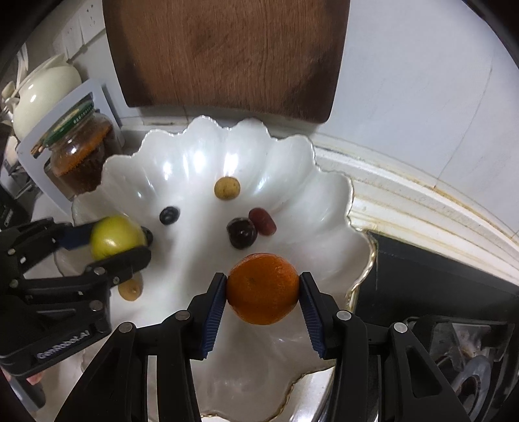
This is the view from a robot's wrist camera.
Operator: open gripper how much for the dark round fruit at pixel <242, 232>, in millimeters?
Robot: I'd estimate 25 mm.
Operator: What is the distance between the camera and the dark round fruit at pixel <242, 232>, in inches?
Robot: Looks like 6.9 in.
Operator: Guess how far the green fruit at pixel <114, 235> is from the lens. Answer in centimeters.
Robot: It's 11.5 cm away.
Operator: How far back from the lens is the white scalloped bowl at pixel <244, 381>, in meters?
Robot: The depth is 0.103 m.
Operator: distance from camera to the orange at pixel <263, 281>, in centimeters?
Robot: Maybe 10.3 cm.
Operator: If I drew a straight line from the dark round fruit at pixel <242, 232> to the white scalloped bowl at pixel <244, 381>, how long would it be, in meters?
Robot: Around 0.122 m.
